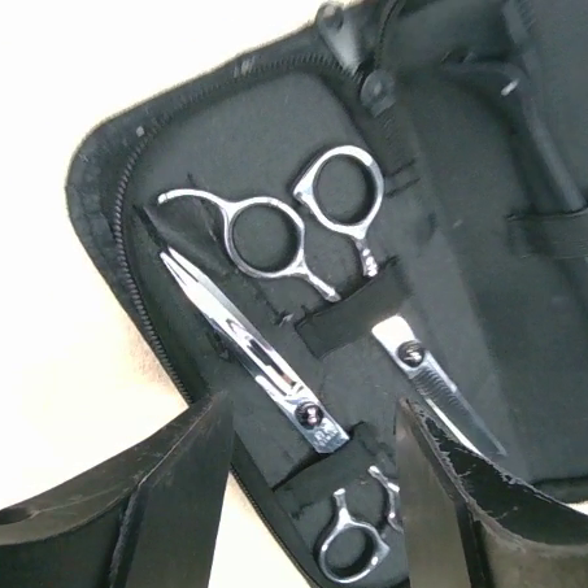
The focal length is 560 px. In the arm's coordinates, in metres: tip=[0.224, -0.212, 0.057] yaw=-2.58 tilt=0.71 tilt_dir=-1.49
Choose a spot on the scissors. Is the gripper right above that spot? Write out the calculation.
Scissors: at (278, 379)
Going straight down, the gripper lands at: (272, 364)
Offset right in the picture ≈ 0.002 m
Offset up in the picture ≈ -0.006 m
Picture right, in the arm's axes = (cos(yaw), sin(yaw)) = (cos(-2.58), sin(-2.58)) = (-0.846, -0.533)
Picture up, in the arm's axes = (-sin(yaw), cos(yaw)) = (0.533, -0.846)
Move = offset right × picture right + offset up × picture up = 0.002 × (-0.846, -0.533) + (-0.006) × (0.533, -0.846) = (-0.005, 0.004) m
Target = tip + move = (0.224, -0.212) + (-0.005, 0.004) = (0.219, -0.208) m
Length of the move = √((-0.005)² + 0.004²) = 0.006 m
Lined up (within 0.02 m)? 0.006 < 0.02, so yes
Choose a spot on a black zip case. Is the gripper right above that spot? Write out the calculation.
Black zip case: at (534, 109)
Going straight down, the gripper lands at: (272, 364)
Offset right in the picture ≈ 0.069 m
Offset up in the picture ≈ 0.080 m
Picture right, in the arm's axes = (cos(yaw), sin(yaw)) = (cos(-2.58), sin(-2.58)) = (-0.846, -0.533)
Picture up, in the arm's axes = (-sin(yaw), cos(yaw)) = (0.533, -0.846)
Move = offset right × picture right + offset up × picture up = 0.069 × (-0.846, -0.533) + 0.080 × (0.533, -0.846) = (-0.016, -0.104) m
Target = tip + move = (0.224, -0.212) + (-0.016, -0.104) = (0.208, -0.316) m
Length of the move = √((-0.016)² + (-0.104)²) = 0.105 m
Lined up (within 0.02 m)? 0.105 ≥ 0.02, so no
